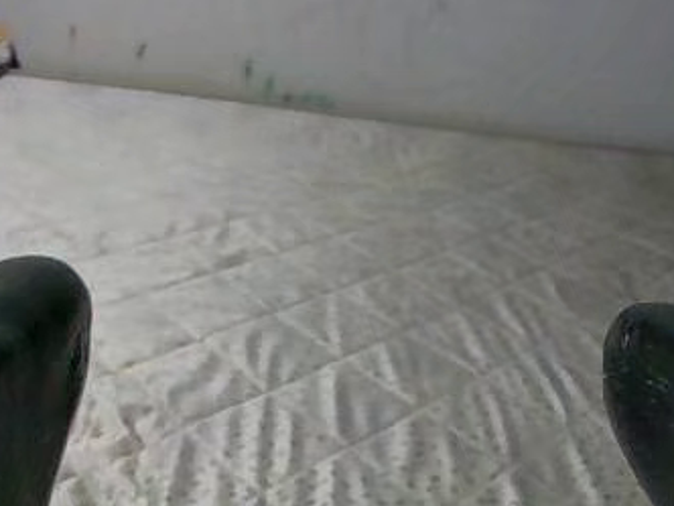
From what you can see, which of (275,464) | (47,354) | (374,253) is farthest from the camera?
(374,253)

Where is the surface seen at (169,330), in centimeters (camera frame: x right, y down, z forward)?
(-16.5, 7.6, 79.6)

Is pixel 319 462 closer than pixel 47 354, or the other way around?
pixel 47 354

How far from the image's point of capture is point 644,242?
1157mm

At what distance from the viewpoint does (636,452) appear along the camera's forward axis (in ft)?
0.320

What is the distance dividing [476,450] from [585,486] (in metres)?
0.094

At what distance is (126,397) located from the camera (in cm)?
70.1

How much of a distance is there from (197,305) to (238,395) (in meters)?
0.148

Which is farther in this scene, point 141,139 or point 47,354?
point 141,139

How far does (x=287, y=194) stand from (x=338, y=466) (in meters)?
0.521

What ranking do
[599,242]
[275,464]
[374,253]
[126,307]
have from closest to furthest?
1. [275,464]
2. [126,307]
3. [374,253]
4. [599,242]

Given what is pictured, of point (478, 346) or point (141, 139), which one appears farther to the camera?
point (141, 139)

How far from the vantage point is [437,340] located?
2.812 ft

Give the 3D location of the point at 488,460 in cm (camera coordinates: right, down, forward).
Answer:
(12.8, 17.7, 70.5)

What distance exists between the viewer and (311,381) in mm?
763

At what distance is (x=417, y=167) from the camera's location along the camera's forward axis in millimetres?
1281

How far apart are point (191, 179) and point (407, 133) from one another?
0.453 m

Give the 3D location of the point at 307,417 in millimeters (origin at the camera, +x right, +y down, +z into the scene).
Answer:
(-27, 143, 714)

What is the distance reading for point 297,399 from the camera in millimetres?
735

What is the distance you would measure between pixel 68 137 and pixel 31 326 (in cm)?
117.3

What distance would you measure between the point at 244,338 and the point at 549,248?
47.5cm

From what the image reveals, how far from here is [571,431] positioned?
0.758m

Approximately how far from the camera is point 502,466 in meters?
0.700
